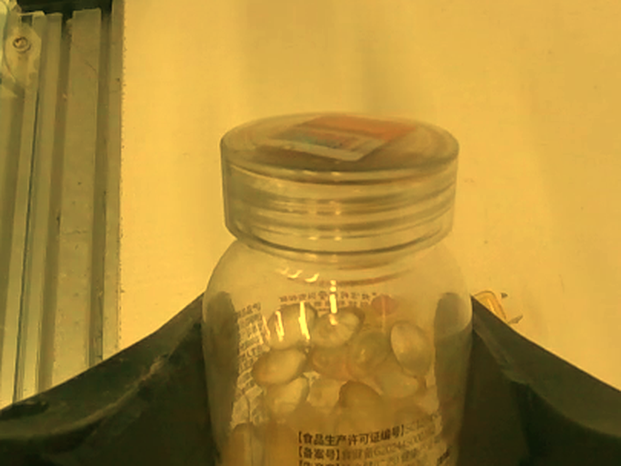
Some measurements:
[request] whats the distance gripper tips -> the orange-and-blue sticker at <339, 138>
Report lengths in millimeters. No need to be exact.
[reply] Around 65 mm
